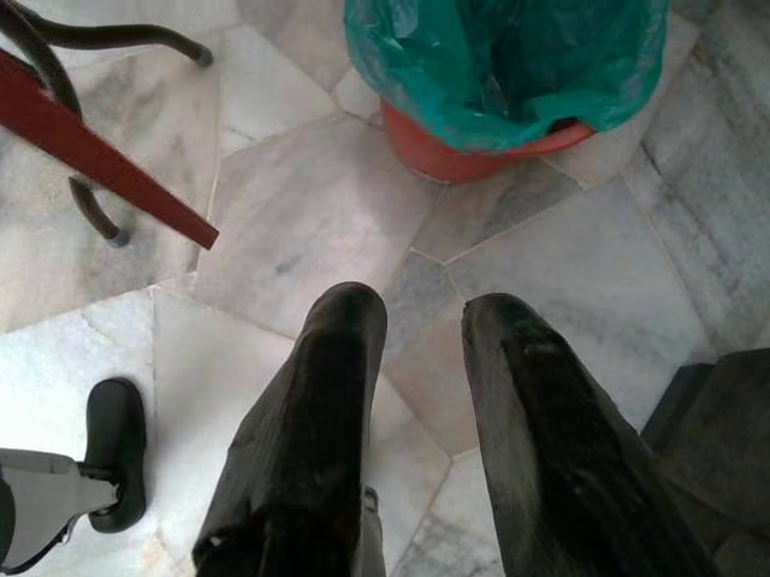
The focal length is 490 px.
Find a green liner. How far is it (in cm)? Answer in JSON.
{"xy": [505, 61], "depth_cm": 62.1}
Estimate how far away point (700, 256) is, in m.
0.682
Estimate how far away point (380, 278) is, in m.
0.659
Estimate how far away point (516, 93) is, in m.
0.631
